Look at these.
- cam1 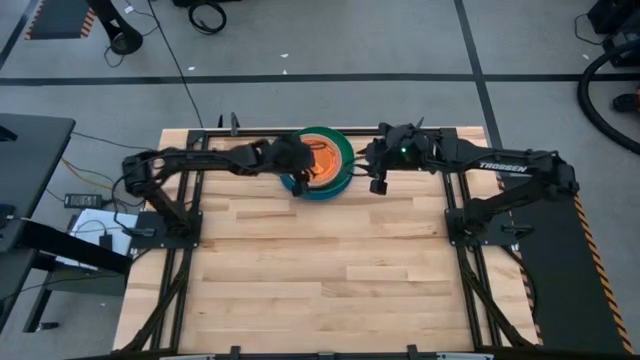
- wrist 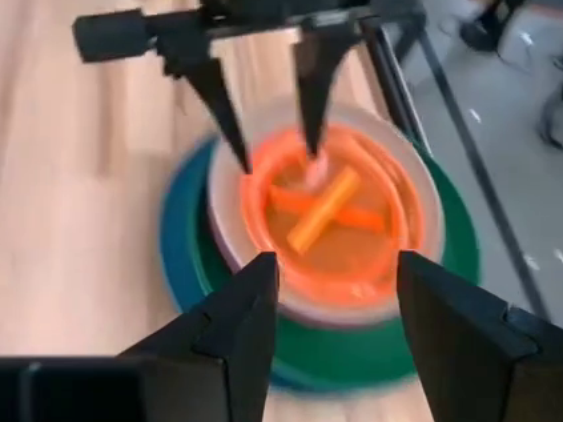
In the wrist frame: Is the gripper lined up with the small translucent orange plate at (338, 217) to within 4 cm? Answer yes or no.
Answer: No
